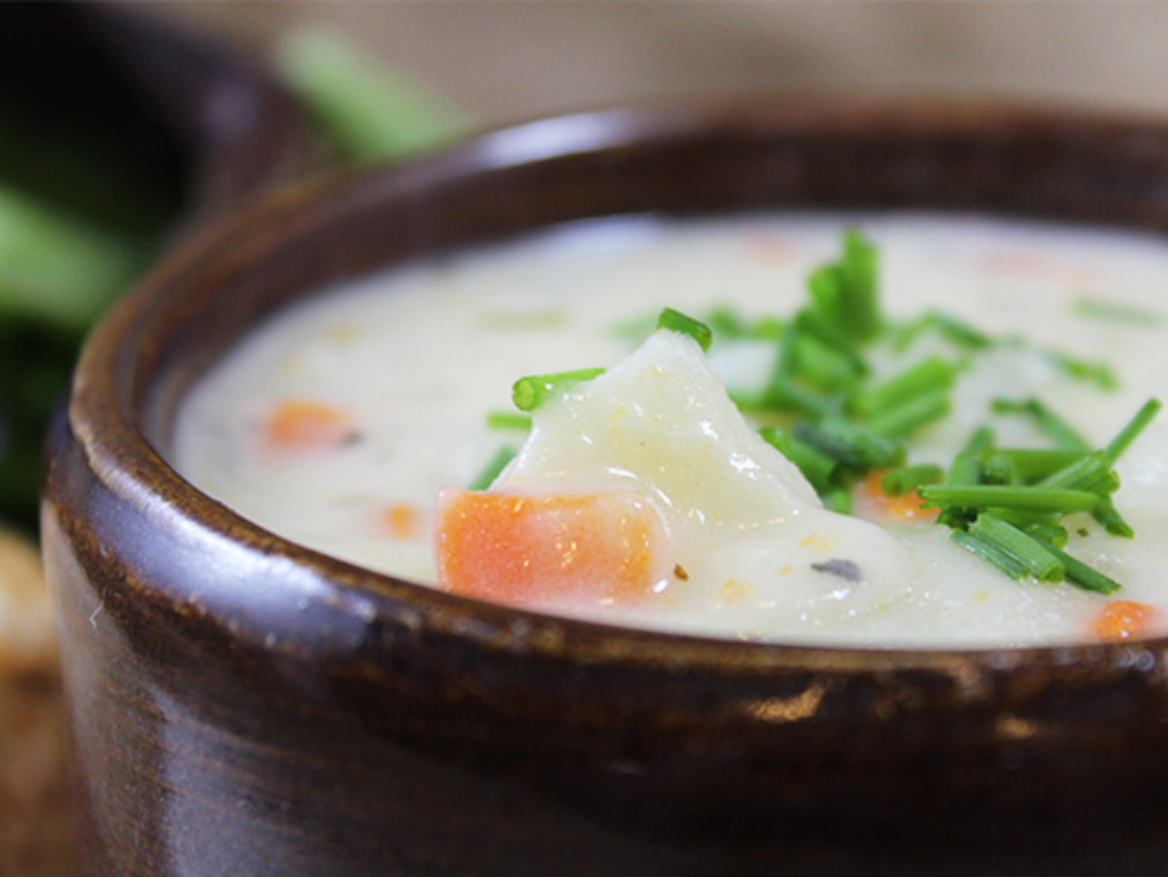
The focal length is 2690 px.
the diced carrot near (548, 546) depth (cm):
17.1
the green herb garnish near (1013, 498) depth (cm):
17.6
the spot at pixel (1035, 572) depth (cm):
17.1
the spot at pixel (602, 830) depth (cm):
15.1
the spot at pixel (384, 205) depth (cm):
24.2
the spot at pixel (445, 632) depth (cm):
15.2
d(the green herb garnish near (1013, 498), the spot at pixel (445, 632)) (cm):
4.4
